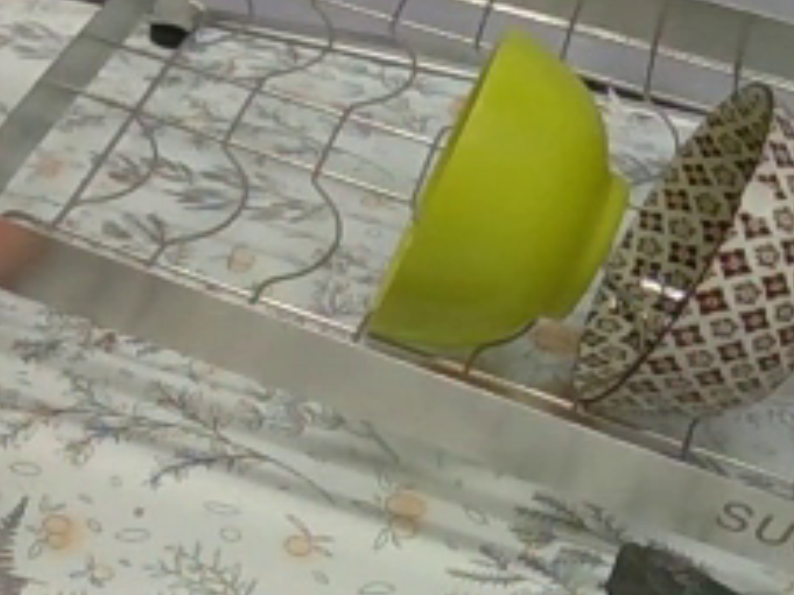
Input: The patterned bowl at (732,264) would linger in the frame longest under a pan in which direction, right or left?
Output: right
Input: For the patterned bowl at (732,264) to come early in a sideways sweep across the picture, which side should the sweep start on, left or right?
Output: right
